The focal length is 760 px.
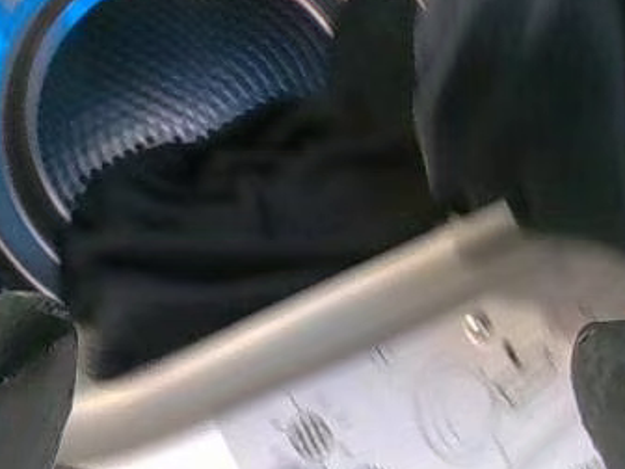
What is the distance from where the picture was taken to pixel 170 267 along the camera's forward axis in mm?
229

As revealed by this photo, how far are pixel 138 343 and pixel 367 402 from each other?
0.07 meters

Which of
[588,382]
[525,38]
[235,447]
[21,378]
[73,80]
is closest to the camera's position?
[21,378]

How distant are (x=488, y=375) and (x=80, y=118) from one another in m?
0.58

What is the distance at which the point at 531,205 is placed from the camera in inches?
6.87

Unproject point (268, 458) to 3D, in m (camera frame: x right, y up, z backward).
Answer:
(-0.012, -0.062, -0.207)

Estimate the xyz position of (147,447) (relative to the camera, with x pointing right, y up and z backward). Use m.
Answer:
(-0.046, -0.059, -0.204)

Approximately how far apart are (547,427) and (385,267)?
0.213 ft

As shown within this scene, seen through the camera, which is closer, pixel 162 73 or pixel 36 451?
pixel 36 451

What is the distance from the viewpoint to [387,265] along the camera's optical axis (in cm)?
21.2

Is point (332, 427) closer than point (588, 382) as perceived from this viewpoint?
No

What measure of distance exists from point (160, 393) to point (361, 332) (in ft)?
0.19

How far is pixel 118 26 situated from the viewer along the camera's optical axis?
2.405ft

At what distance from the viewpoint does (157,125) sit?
706mm

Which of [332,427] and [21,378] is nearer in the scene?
[21,378]

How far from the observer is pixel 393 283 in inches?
8.31

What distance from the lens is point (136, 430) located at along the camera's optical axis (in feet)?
0.66

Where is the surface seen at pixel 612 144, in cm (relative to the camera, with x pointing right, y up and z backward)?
(6.2, 1.9, -16.1)

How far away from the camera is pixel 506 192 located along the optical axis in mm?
173

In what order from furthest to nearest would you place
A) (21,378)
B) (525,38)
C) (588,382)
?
(525,38) > (588,382) > (21,378)

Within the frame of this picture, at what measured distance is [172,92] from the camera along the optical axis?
71.6 cm

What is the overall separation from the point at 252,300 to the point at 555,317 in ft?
0.29

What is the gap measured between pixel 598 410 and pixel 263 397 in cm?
12.6
